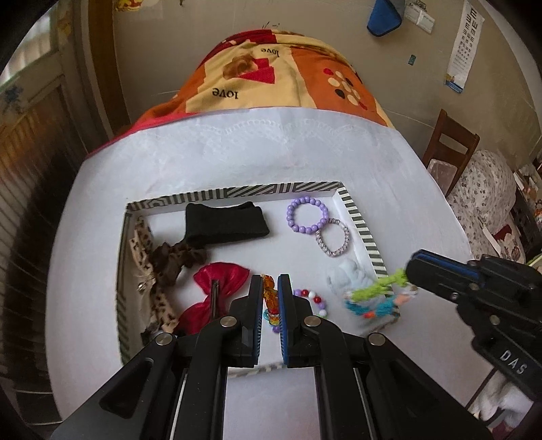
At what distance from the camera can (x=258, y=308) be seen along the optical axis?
0.305ft

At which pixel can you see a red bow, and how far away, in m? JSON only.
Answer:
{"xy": [220, 281], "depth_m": 0.223}

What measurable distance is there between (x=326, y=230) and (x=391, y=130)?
1.211 feet

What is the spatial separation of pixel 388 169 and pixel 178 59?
662mm

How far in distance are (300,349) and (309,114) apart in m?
0.397

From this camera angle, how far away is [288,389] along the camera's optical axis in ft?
0.600

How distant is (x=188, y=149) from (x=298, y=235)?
228 millimetres

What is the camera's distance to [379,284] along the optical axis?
0.130 m

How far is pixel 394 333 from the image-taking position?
0.751ft

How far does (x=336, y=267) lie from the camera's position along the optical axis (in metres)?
0.273

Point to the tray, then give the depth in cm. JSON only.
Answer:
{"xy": [360, 223], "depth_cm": 28.3}

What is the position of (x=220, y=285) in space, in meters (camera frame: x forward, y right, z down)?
(0.220, -0.056, 0.065)

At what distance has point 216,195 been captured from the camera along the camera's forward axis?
279mm

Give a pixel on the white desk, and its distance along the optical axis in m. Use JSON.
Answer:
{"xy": [237, 155], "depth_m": 0.324}

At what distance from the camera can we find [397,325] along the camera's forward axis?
0.776 feet

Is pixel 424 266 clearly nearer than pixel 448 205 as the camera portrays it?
Yes

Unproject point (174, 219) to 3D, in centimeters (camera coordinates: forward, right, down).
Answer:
(27.5, -13.7, -1.0)

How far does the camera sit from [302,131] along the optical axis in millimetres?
352

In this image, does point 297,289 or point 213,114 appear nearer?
point 297,289

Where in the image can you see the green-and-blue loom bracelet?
[376, 298]
